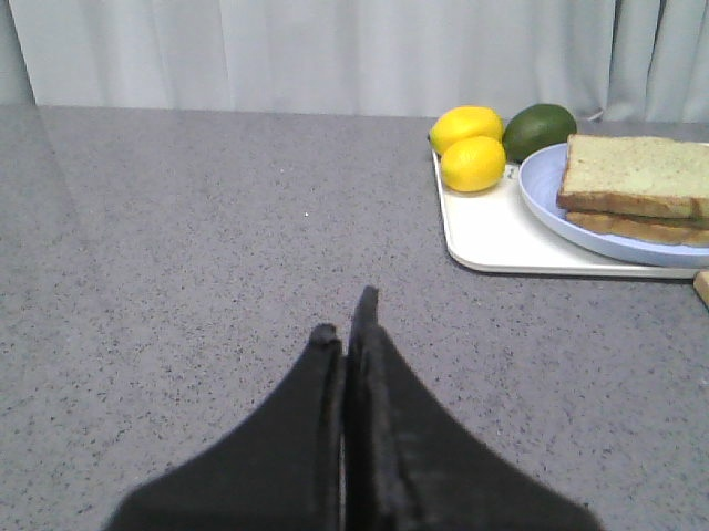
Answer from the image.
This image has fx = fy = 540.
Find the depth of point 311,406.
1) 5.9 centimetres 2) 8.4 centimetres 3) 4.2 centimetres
2
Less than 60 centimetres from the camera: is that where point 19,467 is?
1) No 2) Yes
2
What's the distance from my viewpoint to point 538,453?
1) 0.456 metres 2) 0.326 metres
2
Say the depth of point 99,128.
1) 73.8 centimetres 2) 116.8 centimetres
1
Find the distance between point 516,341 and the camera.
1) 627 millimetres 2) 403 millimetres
2
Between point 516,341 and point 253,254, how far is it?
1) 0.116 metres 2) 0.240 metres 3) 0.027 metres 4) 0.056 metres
2
